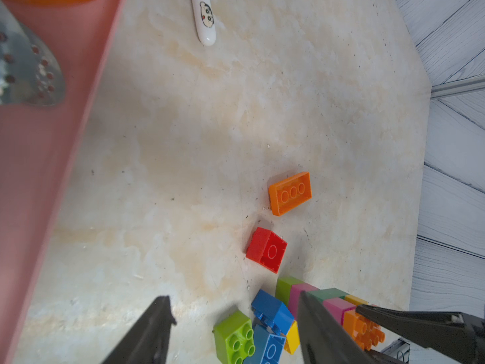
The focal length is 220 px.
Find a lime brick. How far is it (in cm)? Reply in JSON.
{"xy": [234, 331], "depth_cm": 19.9}
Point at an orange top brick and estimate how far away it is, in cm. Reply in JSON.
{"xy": [289, 192], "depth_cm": 25.0}
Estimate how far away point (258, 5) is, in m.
0.229
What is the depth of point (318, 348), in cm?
7.2
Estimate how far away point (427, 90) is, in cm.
67.2
